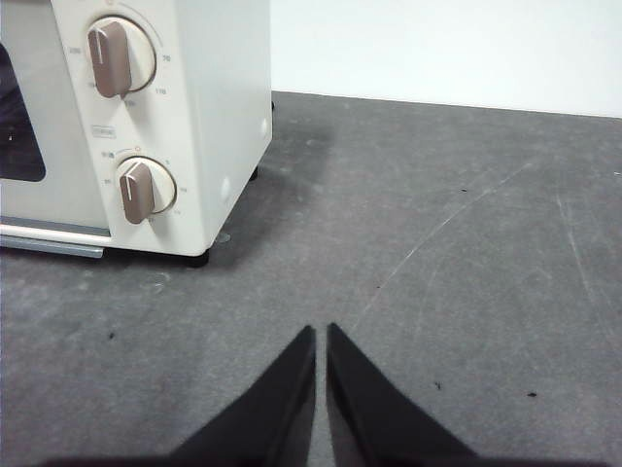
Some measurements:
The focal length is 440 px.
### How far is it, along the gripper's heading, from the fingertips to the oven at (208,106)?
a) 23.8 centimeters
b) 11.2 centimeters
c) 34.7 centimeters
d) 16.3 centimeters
d

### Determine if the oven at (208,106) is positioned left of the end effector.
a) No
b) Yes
b

